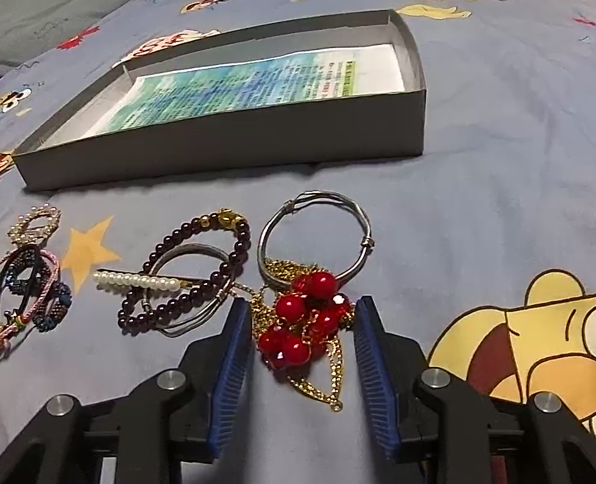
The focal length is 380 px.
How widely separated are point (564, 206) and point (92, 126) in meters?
0.375

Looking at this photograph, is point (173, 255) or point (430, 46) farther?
point (430, 46)

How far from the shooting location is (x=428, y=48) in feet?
0.951

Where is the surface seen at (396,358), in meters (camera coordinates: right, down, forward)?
(0.024, 0.029, 0.086)

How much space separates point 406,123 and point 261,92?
0.477ft

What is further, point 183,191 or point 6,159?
point 6,159

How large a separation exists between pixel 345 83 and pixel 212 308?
0.192 meters

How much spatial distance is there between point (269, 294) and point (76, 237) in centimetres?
13.2

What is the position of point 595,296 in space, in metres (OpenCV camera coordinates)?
(0.111, 0.022, 0.106)

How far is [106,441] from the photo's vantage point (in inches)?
2.50

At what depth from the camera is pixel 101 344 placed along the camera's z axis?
151mm

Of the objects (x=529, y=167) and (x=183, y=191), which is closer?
(x=529, y=167)

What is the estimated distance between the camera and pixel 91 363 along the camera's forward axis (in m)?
0.145

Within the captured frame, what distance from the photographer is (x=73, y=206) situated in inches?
8.52

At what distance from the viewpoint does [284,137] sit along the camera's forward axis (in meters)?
0.180

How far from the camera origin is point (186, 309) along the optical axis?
0.152 meters

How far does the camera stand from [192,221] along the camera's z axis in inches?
7.05

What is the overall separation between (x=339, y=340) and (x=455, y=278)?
0.047 m

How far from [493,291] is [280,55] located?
29.4 centimetres

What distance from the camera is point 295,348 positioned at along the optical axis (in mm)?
118

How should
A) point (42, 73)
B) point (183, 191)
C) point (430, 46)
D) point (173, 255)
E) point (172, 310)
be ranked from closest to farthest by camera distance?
point (172, 310)
point (173, 255)
point (183, 191)
point (430, 46)
point (42, 73)

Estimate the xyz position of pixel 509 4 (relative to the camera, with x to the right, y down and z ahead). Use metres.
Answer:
(0.306, -0.336, 0.394)

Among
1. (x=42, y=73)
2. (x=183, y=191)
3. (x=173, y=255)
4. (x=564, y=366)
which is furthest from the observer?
(x=42, y=73)
